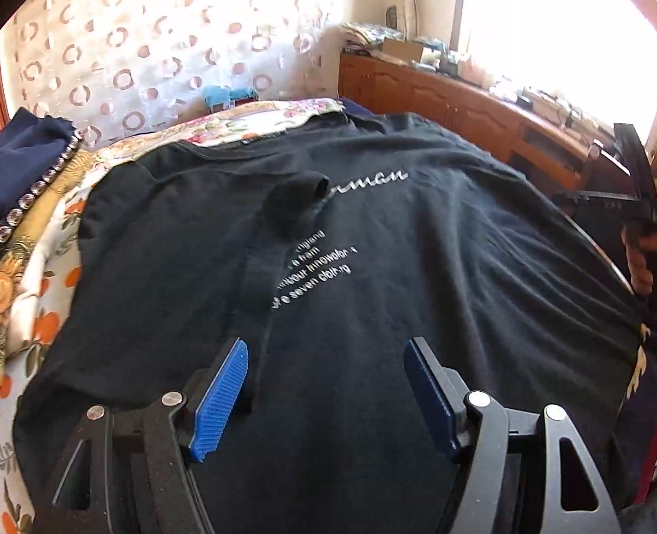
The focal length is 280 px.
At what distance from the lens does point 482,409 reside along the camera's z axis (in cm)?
6.5

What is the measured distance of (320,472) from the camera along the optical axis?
96 mm

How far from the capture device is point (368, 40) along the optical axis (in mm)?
1386

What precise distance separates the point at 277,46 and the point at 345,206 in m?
1.90

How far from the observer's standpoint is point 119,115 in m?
1.23

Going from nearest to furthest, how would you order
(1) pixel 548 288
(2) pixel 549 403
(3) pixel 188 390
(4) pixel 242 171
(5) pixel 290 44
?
(3) pixel 188 390 < (2) pixel 549 403 < (1) pixel 548 288 < (4) pixel 242 171 < (5) pixel 290 44

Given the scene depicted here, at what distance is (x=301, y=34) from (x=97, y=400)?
6.896 feet

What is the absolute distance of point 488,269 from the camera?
18.2 centimetres

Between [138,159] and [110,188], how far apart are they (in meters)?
0.05

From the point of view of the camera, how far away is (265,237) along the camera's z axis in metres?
0.17

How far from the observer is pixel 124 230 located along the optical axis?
0.544 ft

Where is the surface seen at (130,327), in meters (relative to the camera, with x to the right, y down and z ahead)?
(-0.105, 0.032, 0.122)

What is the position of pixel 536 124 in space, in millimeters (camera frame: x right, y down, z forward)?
(870, -604, 842)

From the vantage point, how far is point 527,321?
0.15 m

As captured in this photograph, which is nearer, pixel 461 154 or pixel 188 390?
pixel 188 390

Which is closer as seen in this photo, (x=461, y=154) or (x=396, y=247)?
(x=396, y=247)

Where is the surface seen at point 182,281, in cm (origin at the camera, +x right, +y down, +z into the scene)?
(-8.2, 0.8, 14.5)

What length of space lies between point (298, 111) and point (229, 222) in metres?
1.16

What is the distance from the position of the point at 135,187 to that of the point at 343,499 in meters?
0.27

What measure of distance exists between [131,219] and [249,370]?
0.485ft

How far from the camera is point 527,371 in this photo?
128 millimetres

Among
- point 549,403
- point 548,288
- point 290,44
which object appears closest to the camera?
point 549,403

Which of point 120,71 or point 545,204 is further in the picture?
point 120,71
